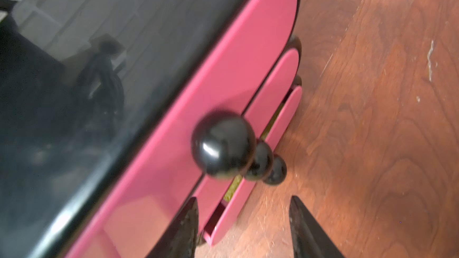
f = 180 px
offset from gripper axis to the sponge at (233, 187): Left by 11 mm, down by 50 mm.
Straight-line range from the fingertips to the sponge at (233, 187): 74 mm.
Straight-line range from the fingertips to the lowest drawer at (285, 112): 107 mm.
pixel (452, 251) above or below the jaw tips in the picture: Below.
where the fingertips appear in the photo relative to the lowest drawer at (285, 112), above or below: Below.
